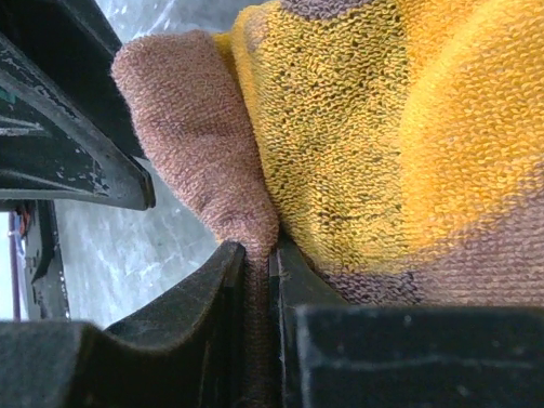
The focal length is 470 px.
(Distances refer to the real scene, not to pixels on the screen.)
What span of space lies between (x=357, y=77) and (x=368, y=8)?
0.016m

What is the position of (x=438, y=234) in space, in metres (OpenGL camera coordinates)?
(0.034, -0.006, -0.095)

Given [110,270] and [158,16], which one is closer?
[158,16]

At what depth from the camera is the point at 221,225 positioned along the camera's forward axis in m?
0.130

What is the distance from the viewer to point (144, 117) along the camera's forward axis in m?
0.135

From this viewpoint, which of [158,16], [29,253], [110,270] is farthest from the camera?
[29,253]

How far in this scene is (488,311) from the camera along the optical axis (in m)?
0.034

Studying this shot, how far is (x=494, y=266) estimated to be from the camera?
0.286 ft

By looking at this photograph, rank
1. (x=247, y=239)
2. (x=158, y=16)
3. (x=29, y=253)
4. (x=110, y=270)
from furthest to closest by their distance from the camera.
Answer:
(x=29, y=253)
(x=110, y=270)
(x=158, y=16)
(x=247, y=239)

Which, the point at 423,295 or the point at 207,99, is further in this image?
the point at 207,99

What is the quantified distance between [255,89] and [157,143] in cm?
3.2

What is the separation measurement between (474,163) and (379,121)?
0.027 meters

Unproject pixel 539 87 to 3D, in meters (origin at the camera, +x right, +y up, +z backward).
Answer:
(0.046, 0.020, -0.079)

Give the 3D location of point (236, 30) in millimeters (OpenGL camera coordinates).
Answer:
(-11, 54, -144)

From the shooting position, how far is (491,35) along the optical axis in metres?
0.083

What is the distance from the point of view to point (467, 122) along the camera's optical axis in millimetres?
88

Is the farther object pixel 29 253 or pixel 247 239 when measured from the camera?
pixel 29 253

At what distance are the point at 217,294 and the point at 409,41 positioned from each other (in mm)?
68

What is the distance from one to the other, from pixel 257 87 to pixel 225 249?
1.89 inches

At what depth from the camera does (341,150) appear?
0.385ft

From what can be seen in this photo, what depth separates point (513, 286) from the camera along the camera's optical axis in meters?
0.085

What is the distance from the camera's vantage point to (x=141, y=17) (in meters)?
0.264
